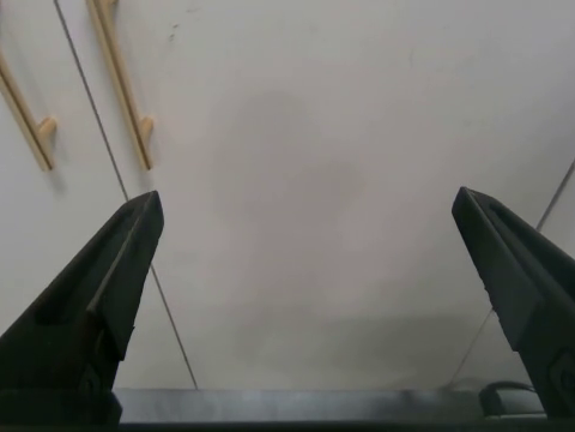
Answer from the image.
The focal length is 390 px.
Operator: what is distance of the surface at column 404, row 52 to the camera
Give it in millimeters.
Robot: roughly 263 millimeters
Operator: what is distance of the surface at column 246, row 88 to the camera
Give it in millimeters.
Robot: roughly 276 millimeters
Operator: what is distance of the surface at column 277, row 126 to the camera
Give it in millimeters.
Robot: roughly 298 millimeters
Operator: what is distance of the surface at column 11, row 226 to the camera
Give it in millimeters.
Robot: roughly 361 millimeters
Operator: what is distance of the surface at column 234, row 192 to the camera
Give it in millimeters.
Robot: roughly 341 millimeters
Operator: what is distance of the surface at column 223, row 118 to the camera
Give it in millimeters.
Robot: roughly 292 millimeters
